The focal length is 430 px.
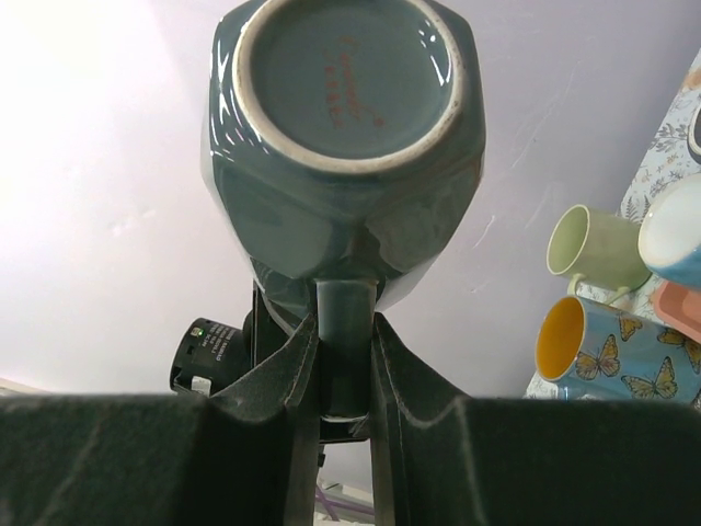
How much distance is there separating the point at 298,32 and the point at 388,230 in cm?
4.5

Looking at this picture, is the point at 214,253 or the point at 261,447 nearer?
the point at 261,447

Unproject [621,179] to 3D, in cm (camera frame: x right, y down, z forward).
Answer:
(38.9, -12.7, 61.3)

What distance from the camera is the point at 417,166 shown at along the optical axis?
8.1cm

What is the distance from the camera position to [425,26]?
0.286ft

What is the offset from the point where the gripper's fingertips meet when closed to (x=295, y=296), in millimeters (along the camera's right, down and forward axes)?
(-14, -11, -30)

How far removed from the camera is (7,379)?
0.83 metres

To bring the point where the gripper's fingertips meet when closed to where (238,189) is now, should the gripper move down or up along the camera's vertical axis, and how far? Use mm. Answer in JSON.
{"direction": "up", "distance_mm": 36}

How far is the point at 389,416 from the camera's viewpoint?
0.210ft

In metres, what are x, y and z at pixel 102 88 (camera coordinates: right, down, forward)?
(-0.381, -0.275, 0.653)

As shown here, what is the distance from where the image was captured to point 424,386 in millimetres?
84

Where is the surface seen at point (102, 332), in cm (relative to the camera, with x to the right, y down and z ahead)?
(-45.1, 11.8, 77.5)

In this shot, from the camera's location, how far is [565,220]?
0.53 meters

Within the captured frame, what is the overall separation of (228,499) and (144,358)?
0.84m

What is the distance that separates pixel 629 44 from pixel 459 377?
54.5 centimetres

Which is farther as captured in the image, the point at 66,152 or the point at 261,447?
the point at 66,152

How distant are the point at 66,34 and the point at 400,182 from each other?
778 mm

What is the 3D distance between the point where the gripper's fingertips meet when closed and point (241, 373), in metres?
0.17

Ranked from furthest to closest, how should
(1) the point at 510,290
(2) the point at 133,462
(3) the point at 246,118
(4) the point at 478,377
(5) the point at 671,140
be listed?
(4) the point at 478,377
(1) the point at 510,290
(5) the point at 671,140
(3) the point at 246,118
(2) the point at 133,462

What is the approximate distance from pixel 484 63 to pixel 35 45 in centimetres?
66.7

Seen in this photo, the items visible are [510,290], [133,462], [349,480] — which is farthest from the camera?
[349,480]

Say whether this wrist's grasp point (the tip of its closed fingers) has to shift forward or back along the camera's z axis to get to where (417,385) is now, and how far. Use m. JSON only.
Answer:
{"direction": "back", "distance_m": 0.064}

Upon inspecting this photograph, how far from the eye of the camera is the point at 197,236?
0.70 metres

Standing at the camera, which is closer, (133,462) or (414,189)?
(133,462)

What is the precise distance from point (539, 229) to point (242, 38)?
25.10 inches

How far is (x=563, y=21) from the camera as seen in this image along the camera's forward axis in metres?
0.57

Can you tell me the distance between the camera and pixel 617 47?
57.0cm
